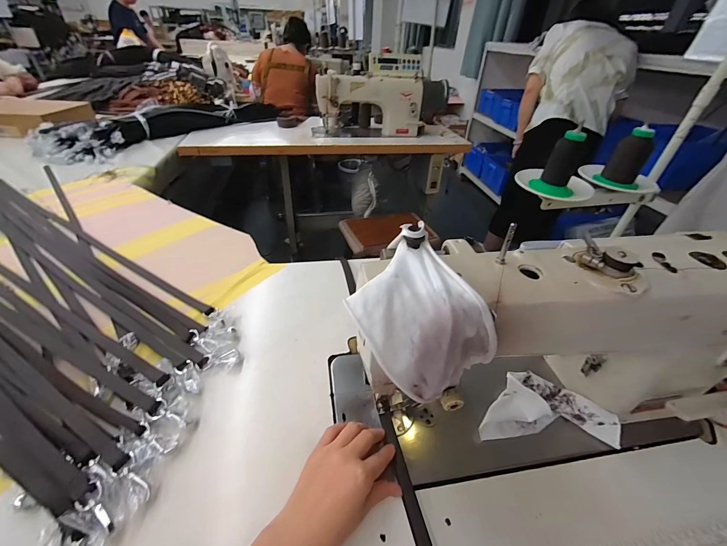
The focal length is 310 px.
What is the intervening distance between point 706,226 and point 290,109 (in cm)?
182.8

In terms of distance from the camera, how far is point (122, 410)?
0.369 m

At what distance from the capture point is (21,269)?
572mm

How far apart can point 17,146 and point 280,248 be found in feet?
3.717

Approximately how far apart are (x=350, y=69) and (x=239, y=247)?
7.321 feet

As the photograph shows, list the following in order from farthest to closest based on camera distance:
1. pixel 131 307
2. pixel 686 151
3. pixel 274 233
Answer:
pixel 274 233 → pixel 686 151 → pixel 131 307

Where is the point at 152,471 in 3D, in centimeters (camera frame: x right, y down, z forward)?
(-22.0, 20.7, 32.5)

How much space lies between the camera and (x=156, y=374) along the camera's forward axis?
0.397 metres

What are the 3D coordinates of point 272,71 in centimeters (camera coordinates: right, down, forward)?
(-54.9, -122.0, 188.4)

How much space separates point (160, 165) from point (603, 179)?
1.261 m

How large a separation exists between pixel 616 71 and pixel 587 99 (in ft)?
0.408

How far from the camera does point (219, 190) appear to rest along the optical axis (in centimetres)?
249.7

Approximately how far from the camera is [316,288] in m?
0.563

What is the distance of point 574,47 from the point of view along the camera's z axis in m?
1.218

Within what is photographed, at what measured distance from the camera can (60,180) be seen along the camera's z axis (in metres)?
0.898

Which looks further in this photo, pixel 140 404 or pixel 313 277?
pixel 313 277

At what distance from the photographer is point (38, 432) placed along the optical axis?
0.340 metres

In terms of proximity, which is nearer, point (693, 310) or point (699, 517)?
point (693, 310)

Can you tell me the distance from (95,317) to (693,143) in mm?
1914

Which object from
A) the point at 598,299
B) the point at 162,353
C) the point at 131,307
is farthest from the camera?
the point at 131,307

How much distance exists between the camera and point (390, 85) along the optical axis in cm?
130.0

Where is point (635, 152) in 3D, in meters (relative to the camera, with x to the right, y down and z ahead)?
(0.455, -0.201, 0.521)

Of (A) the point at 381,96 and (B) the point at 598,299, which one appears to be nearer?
(B) the point at 598,299
